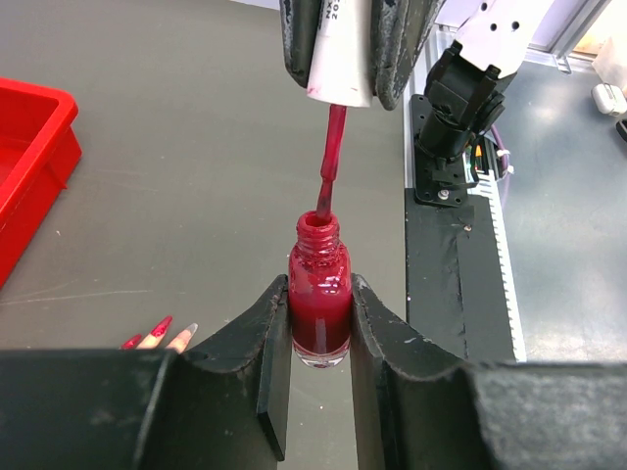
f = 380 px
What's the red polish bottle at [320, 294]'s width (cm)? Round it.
Something like 2cm.
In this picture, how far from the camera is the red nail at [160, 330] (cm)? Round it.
I'd say 35cm.
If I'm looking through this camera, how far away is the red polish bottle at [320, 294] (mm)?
Around 110mm.
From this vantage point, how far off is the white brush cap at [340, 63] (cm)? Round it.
Roughly 8cm.
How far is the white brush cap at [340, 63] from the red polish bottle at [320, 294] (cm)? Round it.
Roughly 6cm in a straight line.
